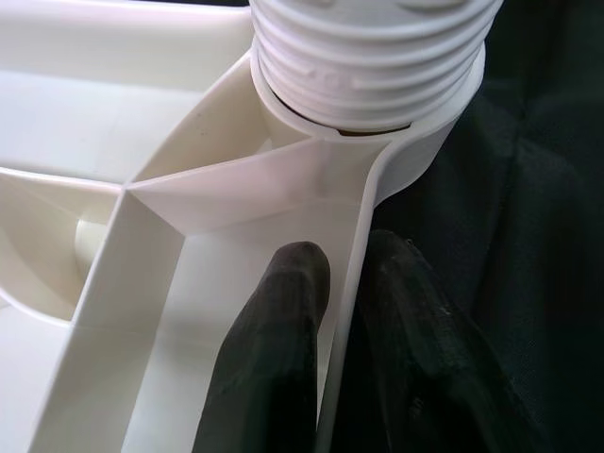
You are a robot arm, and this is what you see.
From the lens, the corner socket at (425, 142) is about 0.088 m away.
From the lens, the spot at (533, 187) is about 0.105 m away.
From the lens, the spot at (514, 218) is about 0.101 m away.
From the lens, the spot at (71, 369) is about 0.090 m away.
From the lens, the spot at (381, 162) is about 0.086 m away.
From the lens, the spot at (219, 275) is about 0.125 m away.
